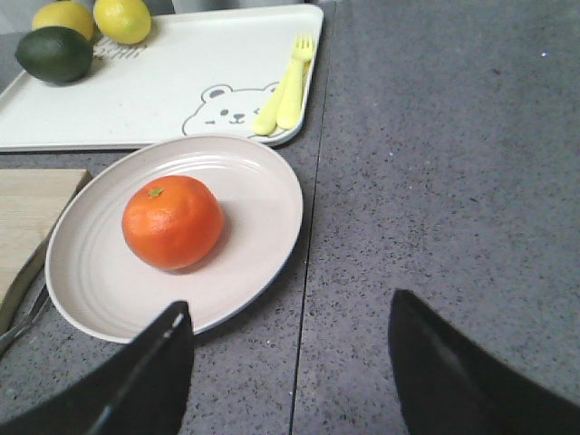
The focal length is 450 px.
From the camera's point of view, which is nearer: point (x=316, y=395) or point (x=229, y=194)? point (x=316, y=395)
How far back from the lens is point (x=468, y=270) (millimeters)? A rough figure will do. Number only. 306
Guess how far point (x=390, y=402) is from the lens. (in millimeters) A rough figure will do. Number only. 258
